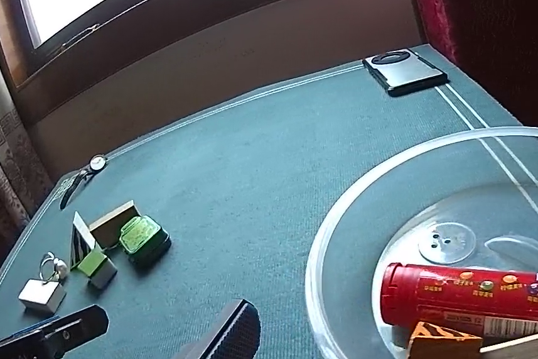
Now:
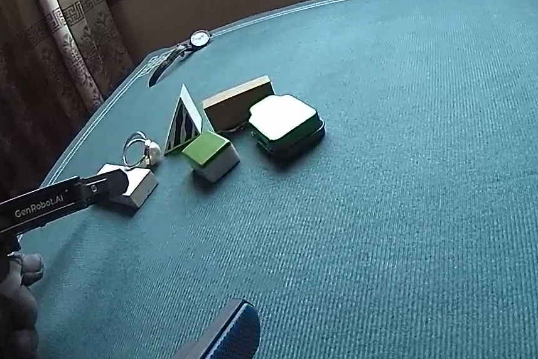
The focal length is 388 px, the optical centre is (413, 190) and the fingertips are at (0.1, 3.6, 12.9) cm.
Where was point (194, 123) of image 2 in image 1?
[87, 243]
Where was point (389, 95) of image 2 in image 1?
[217, 205]
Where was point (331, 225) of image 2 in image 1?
[167, 313]
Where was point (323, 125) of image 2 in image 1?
[169, 237]
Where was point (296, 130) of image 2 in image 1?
[146, 245]
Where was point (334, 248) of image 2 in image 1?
[167, 329]
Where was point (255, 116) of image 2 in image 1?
[122, 235]
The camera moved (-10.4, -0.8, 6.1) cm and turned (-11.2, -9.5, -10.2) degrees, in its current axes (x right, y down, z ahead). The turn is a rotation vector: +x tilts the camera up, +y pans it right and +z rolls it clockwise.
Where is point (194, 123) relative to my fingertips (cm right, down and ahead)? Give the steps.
Match in image 1: (87, 243)
Lens distortion: too large to triangulate
Depth ≈ 29.4 cm
Right of the camera ≈ -18.9 cm
Down from the camera ≈ -5.8 cm
From the fingertips = (right, down, depth) - fingertips = (-18.9, -5.8, 29.4) - (0.1, 3.6, 12.9) = (-19.0, -9.4, 16.5) cm
Between the fingers? no
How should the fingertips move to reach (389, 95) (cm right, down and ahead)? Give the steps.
Match in image 1: (217, 205)
Lens distortion: too large to triangulate
Depth ≈ 29.4 cm
Right of the camera ≈ -1.8 cm
Down from the camera ≈ -7.4 cm
From the fingertips = (right, down, depth) - fingertips = (-1.8, -7.4, 29.4) - (0.1, 3.6, 12.9) = (-1.9, -11.0, 16.5) cm
Between the fingers? no
